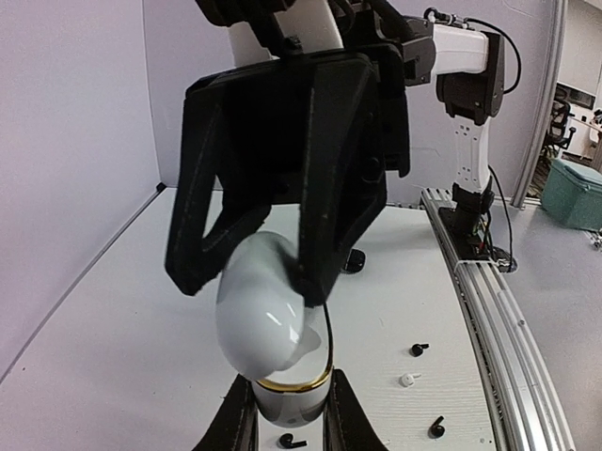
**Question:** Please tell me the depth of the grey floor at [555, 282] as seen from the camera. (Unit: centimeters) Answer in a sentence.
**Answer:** I'd say 51.4 cm.

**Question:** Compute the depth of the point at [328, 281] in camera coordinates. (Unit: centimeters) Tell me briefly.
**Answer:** Estimated at 8.5 cm.

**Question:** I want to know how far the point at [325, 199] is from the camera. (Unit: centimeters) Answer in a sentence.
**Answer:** It's roughly 8.4 cm from the lens.

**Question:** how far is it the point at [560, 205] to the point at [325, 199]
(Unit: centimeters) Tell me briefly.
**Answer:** Straight line: 99.1 cm.

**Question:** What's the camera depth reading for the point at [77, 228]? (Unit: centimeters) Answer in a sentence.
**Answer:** The point at [77, 228] sits about 54.4 cm away.

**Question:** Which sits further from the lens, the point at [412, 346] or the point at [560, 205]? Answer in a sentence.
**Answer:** I think the point at [560, 205].

